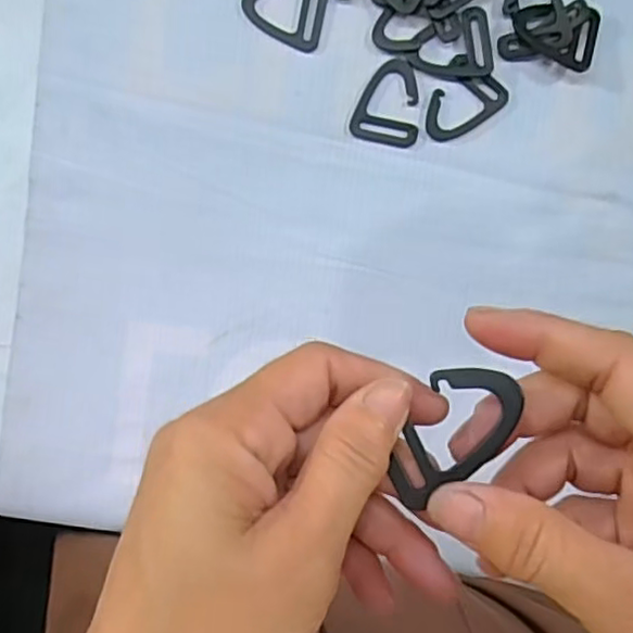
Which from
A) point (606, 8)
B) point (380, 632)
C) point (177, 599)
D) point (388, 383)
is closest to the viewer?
point (177, 599)

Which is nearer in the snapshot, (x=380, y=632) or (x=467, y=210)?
(x=380, y=632)

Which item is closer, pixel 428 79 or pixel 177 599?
pixel 177 599

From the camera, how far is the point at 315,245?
385 mm

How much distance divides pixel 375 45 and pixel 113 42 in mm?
141

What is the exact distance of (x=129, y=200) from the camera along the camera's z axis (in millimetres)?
385

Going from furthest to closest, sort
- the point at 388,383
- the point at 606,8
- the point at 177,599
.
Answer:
the point at 606,8, the point at 388,383, the point at 177,599

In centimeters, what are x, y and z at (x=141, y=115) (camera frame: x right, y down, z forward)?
(-9.6, -11.0, 38.0)

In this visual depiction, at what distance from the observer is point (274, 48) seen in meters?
0.37

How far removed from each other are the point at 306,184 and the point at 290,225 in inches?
0.95

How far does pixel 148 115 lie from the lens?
0.38 m

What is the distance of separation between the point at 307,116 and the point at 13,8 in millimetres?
171

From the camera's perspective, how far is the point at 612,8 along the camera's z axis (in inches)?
14.16

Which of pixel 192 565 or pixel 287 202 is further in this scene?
pixel 287 202

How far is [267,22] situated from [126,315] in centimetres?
17.7

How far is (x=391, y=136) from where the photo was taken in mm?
375

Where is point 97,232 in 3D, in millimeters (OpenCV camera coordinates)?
(-123, -47, 387)

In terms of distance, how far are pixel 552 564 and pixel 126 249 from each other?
0.29 m

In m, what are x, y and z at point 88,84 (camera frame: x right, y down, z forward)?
(-0.125, -0.127, 0.378)

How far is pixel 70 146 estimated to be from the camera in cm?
38.3

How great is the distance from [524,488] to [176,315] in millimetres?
236

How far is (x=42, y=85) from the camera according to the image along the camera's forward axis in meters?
0.38

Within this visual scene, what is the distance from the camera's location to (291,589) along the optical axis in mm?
162
